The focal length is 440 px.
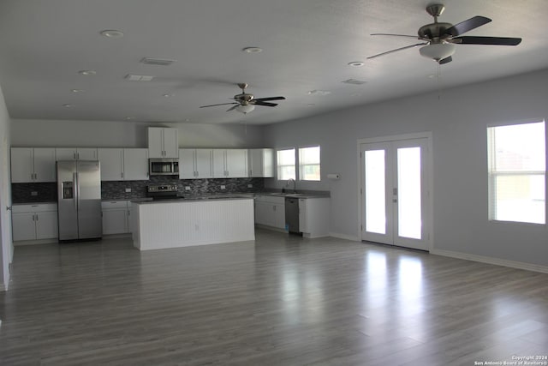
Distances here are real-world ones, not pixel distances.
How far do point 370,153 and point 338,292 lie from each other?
4.15 m

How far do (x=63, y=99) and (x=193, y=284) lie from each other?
13.4 feet

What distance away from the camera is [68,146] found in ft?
33.7

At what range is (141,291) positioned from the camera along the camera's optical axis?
5.42m

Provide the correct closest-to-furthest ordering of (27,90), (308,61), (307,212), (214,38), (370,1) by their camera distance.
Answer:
1. (370,1)
2. (214,38)
3. (308,61)
4. (27,90)
5. (307,212)

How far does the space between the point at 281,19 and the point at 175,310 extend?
10.1ft

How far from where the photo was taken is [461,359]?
10.7ft

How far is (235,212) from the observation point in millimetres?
9250

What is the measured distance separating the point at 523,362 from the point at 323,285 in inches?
103

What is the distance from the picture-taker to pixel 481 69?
5793 millimetres

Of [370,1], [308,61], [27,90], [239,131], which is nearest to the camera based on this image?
[370,1]

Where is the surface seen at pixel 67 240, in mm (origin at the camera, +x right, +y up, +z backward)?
(-4532, -1257, -9594)

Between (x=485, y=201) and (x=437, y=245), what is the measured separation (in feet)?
3.88

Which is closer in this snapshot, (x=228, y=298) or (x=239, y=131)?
(x=228, y=298)

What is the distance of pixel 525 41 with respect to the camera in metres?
4.56

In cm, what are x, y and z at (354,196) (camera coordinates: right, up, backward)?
(168, -28, -907)

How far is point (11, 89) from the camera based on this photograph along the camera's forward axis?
6.49m

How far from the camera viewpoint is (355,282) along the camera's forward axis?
5.63m

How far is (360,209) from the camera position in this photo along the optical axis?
8.93 metres

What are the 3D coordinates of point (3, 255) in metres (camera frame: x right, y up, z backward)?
(-3.40, -0.91, -5.52)

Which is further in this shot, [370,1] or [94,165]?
[94,165]

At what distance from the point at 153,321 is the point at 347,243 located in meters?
5.23
